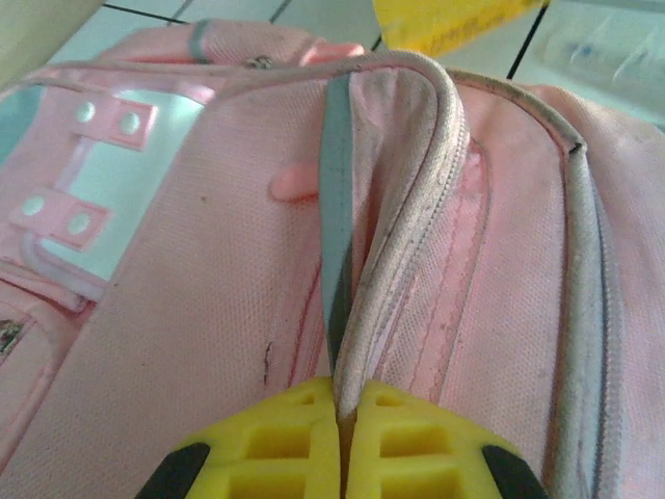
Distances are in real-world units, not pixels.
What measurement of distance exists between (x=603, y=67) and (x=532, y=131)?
0.589ft

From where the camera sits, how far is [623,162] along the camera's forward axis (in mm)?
123

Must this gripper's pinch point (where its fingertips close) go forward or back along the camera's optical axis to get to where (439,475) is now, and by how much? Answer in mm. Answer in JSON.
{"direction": "back", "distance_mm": 35}

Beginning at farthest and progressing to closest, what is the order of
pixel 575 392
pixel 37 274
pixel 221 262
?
pixel 37 274 → pixel 221 262 → pixel 575 392

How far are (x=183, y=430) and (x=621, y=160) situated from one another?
0.532ft

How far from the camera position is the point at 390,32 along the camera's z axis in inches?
11.45

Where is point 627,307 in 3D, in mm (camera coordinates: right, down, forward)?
(78, 15, 107)

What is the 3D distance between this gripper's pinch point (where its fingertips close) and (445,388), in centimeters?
2.9

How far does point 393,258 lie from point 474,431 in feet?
0.135

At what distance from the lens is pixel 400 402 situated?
7.9 centimetres

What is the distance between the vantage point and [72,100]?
0.805 ft

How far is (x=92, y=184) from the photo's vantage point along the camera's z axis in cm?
21.9

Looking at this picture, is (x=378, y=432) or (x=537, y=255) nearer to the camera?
(x=378, y=432)

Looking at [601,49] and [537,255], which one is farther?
[601,49]

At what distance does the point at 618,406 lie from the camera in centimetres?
9.7

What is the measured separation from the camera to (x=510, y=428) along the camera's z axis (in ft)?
0.321

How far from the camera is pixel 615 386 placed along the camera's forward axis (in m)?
0.099

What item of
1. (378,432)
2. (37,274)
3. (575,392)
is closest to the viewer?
(378,432)

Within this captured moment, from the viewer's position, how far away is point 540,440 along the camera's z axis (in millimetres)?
96

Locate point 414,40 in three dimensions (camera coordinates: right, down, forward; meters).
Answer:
(0.059, -0.149, 0.287)

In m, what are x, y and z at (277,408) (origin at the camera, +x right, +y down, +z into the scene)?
(-0.010, 0.029, 0.077)

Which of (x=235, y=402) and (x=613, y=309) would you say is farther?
(x=235, y=402)

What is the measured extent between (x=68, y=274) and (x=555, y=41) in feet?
1.072

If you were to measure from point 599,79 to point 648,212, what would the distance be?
18.5cm

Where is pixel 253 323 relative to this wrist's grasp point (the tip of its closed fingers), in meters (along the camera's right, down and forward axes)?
(-0.028, -0.010, 0.047)

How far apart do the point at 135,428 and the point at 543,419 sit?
128mm

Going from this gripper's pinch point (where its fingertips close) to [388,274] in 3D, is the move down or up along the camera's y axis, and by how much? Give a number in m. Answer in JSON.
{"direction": "up", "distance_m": 0.029}
